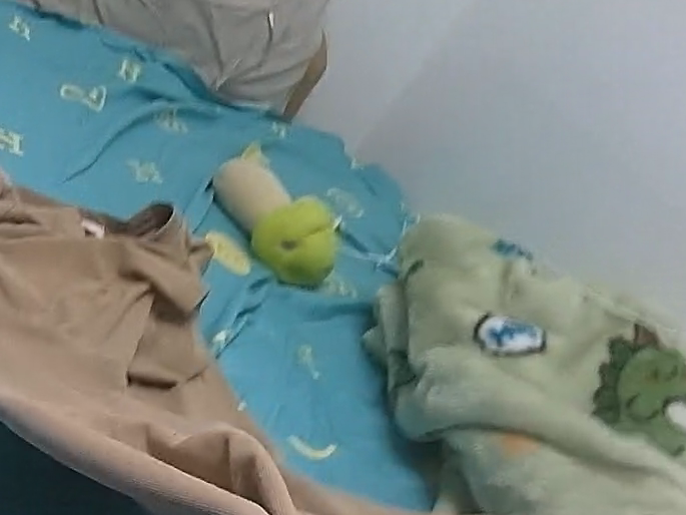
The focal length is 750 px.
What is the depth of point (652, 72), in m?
1.200
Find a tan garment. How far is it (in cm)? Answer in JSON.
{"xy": [69, 310], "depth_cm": 59.8}
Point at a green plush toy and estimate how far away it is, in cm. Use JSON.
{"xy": [291, 232], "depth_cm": 94.7}
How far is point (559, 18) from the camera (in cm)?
140.4
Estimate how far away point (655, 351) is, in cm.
77.1
